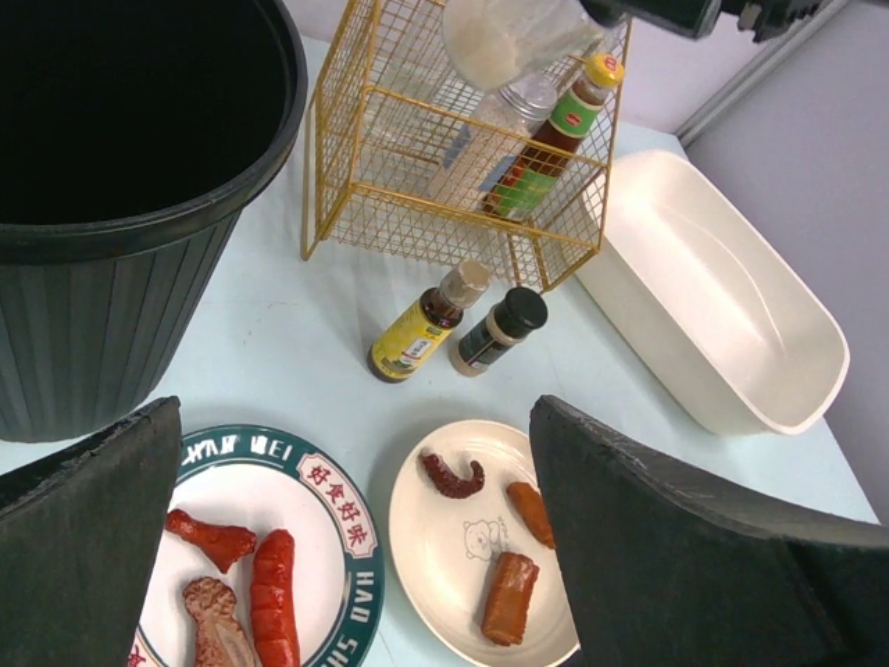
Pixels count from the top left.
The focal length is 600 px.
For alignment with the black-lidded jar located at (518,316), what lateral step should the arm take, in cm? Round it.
13 cm right or so.
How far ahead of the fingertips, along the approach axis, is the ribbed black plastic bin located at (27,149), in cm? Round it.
It's 27 cm.
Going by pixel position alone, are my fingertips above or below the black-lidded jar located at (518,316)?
In the image, the fingertips are below the black-lidded jar located at (518,316).
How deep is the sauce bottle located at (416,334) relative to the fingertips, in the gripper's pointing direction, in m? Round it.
0.23 m ahead.
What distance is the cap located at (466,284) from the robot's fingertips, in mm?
Roughly 293 mm.
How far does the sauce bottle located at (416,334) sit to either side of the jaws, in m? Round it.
Roughly 0.05 m right.
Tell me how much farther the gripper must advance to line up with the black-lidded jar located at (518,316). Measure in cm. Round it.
25 cm forward.
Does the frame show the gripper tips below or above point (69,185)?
In the frame, the gripper tips are below point (69,185).
